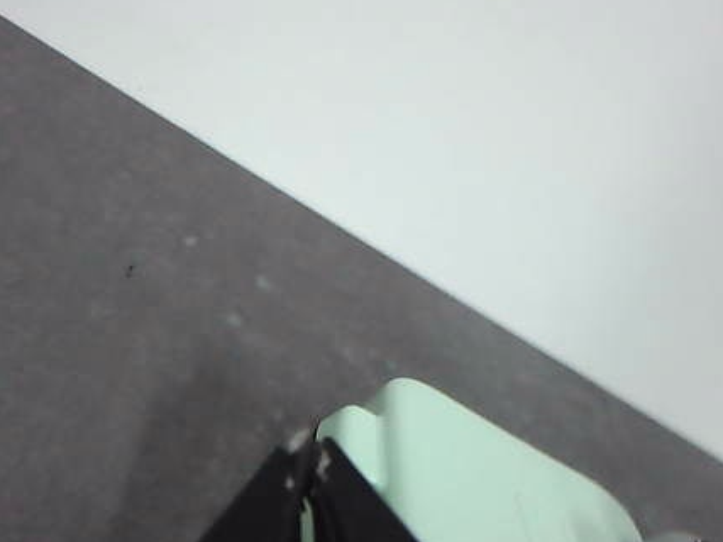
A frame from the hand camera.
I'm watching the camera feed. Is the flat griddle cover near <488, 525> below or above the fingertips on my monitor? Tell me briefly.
The flat griddle cover near <488, 525> appears below the fingertips in the picture.

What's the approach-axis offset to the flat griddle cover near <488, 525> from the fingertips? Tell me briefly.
Approximately 15.8 centimeters.

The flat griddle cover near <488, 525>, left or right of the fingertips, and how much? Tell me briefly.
Just about 7.8 centimeters right.

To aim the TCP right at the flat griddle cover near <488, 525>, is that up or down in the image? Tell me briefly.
Down.

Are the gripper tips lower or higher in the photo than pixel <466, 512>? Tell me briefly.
In the photo, the gripper tips appear higher than pixel <466, 512>.

